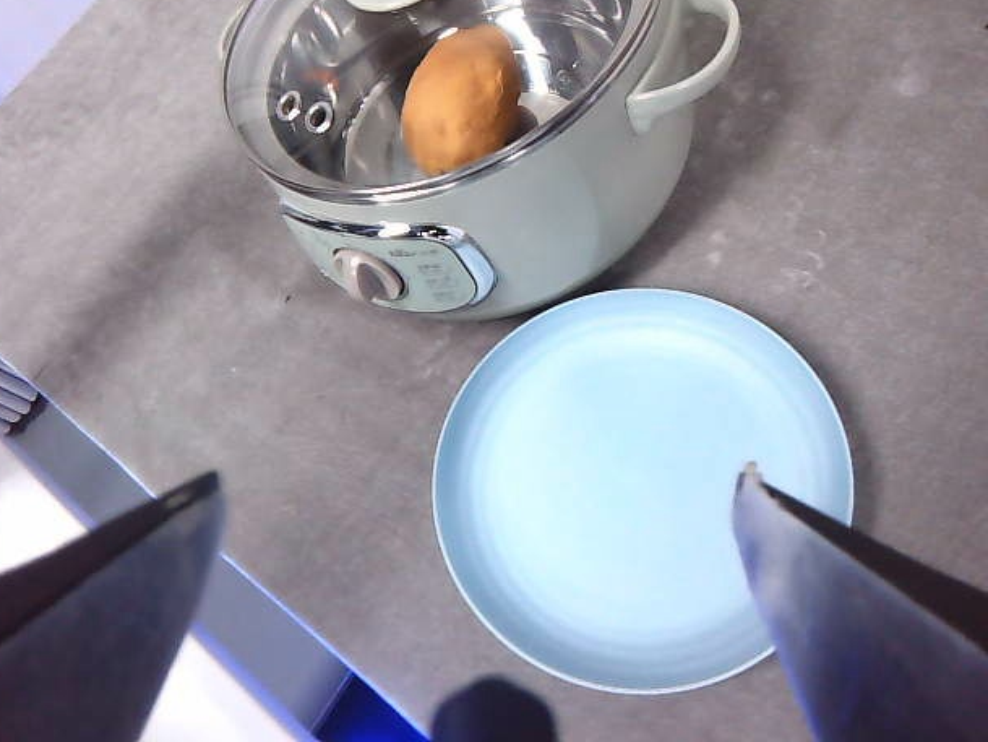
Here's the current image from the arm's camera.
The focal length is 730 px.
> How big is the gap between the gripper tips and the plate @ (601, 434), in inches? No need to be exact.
10 inches
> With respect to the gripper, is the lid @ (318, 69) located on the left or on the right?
Left
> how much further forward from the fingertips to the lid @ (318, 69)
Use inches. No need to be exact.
14 inches
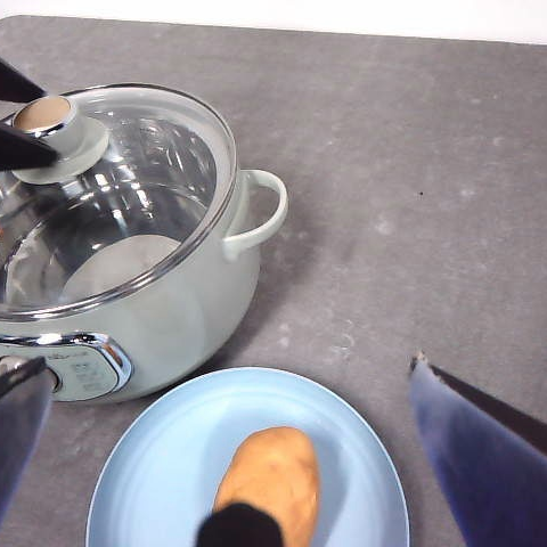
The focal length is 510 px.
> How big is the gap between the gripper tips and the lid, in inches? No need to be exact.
15 inches
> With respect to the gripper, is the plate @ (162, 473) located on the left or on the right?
Left
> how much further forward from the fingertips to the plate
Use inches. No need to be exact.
7 inches
